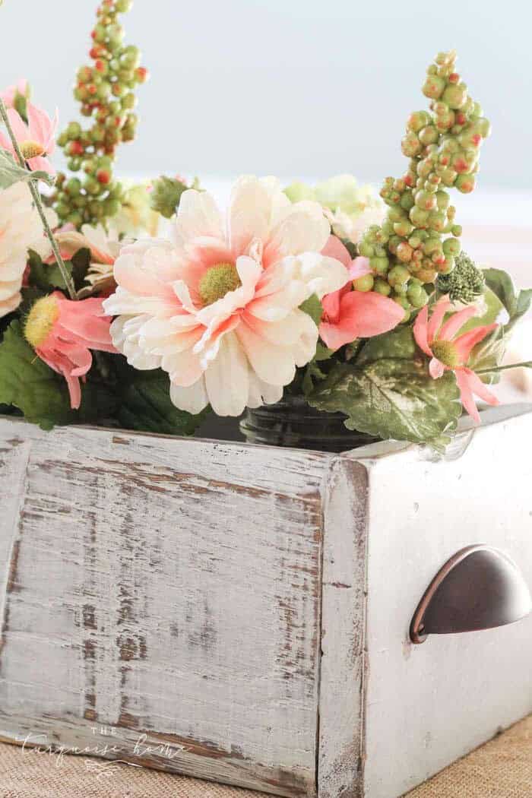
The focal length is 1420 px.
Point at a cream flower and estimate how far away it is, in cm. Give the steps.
Position in the image: (226, 297)
Edge pixels: (163, 368), (307, 204)
Size in pixels = √((307 − 163)² + (368 − 204)²) = 218 px
True size ≈ 10.3 cm
Depth = focal length × true size / size in pixels = 1420 × 10.3 / 218 = 67.1 cm
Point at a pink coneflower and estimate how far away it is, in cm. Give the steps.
Position in the image: (454, 350)
Edge pixels: (435, 305), (479, 422)
Size in pixels = √((479 − 435)² + (422 − 305)²) = 125 px
True size ≈ 6.2 cm
Depth = focal length × true size / size in pixels = 1420 × 6.2 / 125 = 70.4 cm
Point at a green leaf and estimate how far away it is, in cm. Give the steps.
Position in the image: (391, 400)
Edge pixels: (315, 388), (460, 413)
Size in pixels = √((460 − 315)² + (413 − 388)²) = 147 px
True size ≈ 7.3 cm
Depth = focal length × true size / size in pixels = 1420 × 7.3 / 147 = 70.5 cm
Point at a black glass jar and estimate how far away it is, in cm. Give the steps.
Position in the image: (299, 428)
Edge pixels: (242, 419), (375, 439)
Size in pixels = √((375 − 242)² + (439 − 419)²) = 134 px
True size ≈ 7.3 cm
Depth = focal length × true size / size in pixels = 1420 × 7.3 / 134 = 77.4 cm
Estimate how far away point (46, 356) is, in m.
0.731
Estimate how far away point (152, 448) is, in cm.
72.4
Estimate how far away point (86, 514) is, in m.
0.745
